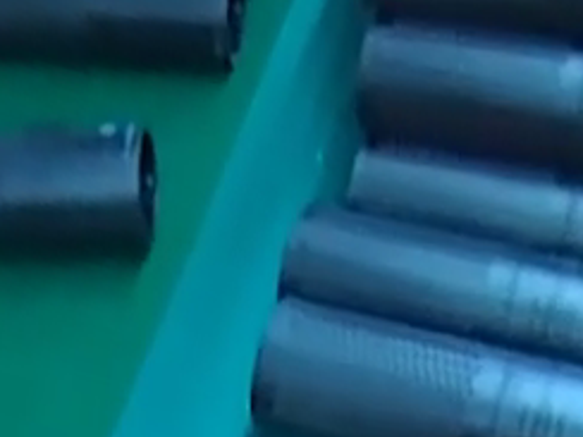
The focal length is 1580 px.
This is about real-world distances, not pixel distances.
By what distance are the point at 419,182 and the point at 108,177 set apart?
0.144 meters

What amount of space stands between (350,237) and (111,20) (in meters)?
0.244

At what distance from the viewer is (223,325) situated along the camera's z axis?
0.797 m

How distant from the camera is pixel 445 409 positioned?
611mm

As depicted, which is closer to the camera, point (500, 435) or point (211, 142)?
point (500, 435)

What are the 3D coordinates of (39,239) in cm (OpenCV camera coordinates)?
(-11.8, 1.0, 74.1)

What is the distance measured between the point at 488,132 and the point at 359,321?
109 mm

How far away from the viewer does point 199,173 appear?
95.9 cm

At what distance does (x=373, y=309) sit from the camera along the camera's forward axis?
0.639m

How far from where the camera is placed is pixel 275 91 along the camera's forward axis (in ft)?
2.960

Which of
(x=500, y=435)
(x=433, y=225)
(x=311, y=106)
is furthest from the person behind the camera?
(x=311, y=106)

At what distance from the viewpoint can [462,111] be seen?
683mm

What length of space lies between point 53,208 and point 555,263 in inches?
9.15

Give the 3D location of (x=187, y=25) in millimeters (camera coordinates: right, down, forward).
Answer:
(-55, -102, 837)

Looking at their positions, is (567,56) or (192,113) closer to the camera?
(567,56)

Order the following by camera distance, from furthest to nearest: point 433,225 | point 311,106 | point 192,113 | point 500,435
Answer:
point 192,113 → point 311,106 → point 433,225 → point 500,435

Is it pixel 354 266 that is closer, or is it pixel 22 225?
pixel 354 266

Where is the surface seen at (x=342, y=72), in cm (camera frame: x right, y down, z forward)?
(2.6, -7.3, 79.6)

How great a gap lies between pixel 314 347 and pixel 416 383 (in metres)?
0.044

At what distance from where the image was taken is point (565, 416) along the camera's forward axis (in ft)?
1.964

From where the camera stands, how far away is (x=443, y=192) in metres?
0.682

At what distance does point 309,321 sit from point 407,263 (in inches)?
2.04

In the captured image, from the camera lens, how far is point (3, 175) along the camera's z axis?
0.724 meters
